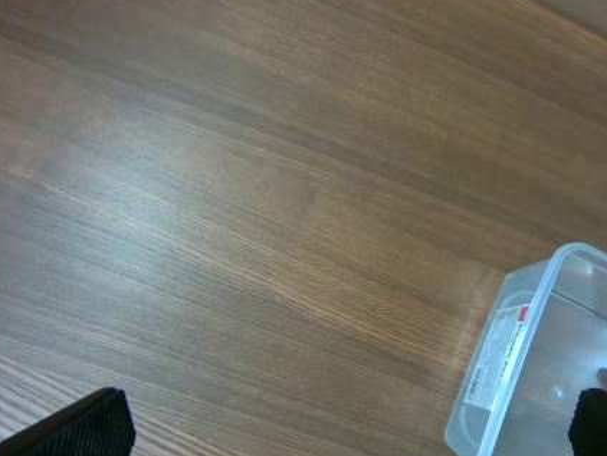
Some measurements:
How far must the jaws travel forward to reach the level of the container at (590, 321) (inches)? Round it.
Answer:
11 inches
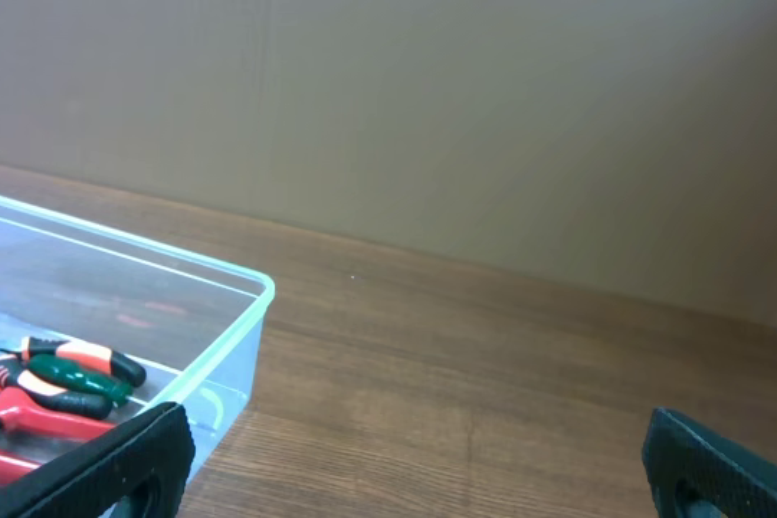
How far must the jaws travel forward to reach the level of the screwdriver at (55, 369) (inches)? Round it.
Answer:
7 inches
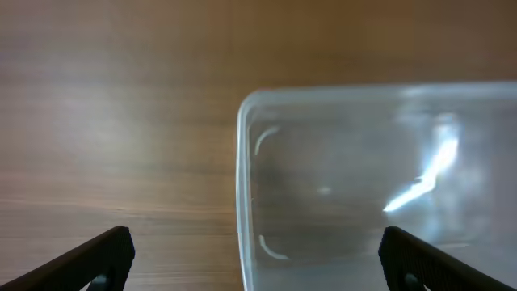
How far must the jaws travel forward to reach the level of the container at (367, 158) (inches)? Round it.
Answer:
7 inches
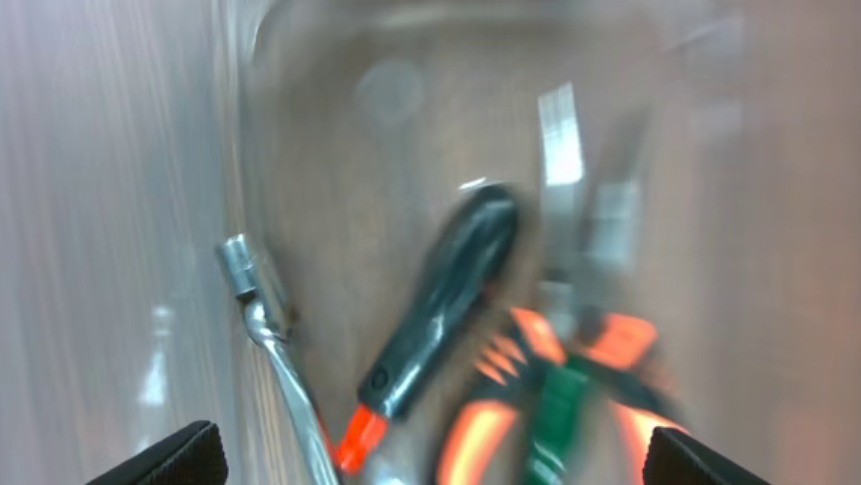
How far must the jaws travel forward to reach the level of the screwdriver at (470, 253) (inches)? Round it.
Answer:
3 inches
